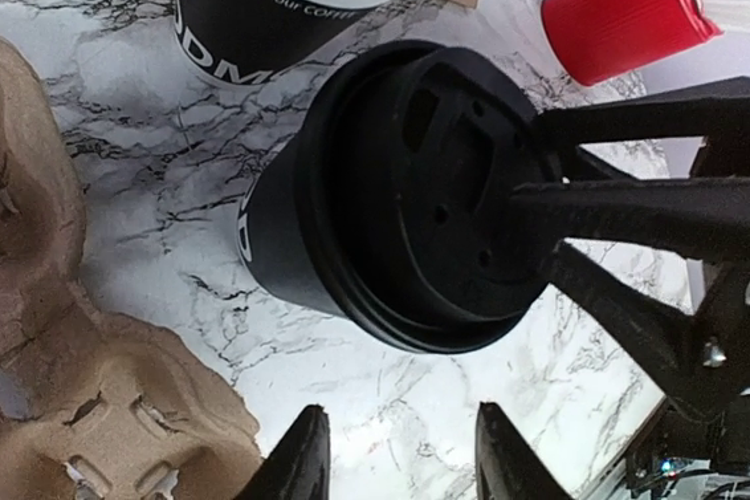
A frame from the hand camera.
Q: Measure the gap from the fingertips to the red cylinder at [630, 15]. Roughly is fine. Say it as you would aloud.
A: Three hundred seventy-four millimetres
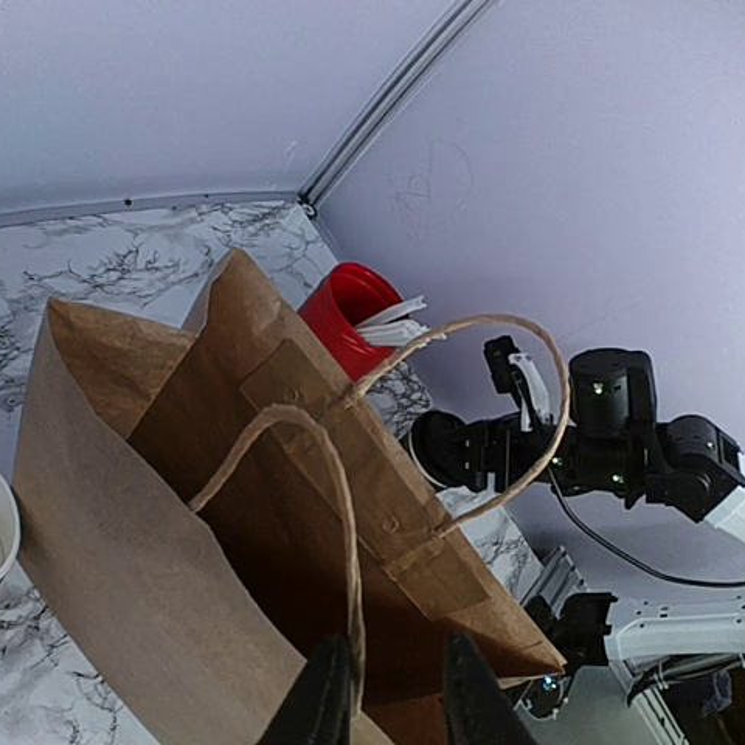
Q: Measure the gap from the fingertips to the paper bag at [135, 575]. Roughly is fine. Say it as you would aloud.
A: One hundred fifty-two millimetres
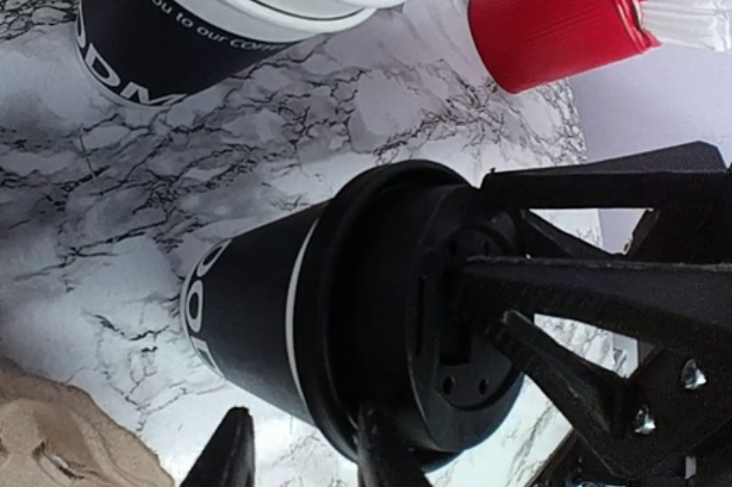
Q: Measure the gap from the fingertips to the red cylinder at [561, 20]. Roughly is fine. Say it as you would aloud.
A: Three hundred sixty-four millimetres
